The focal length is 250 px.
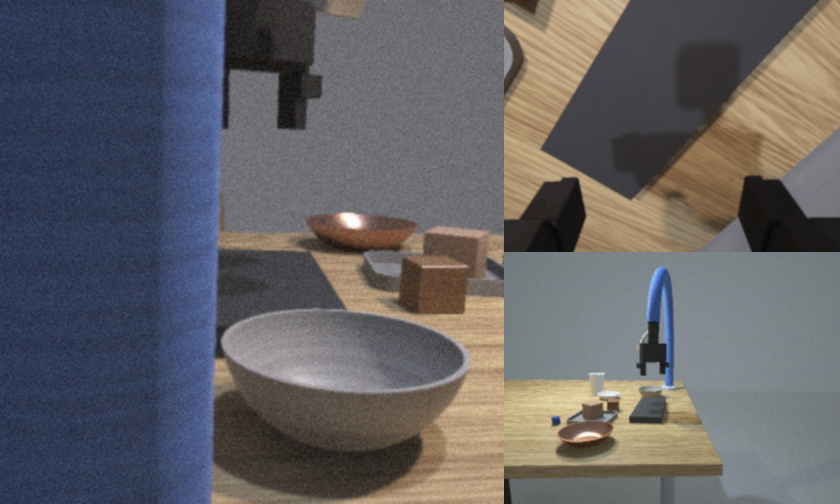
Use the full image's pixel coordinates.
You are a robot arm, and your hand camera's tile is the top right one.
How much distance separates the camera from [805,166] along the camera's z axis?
139.8 cm

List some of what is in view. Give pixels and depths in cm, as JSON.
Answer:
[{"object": "box", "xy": [687, 41], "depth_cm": 19.3}]

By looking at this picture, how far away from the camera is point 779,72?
22.8cm

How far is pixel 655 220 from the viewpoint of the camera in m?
0.301

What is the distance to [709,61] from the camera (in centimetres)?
19.9

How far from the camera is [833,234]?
0.232ft

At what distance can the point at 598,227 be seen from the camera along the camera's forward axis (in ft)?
0.996
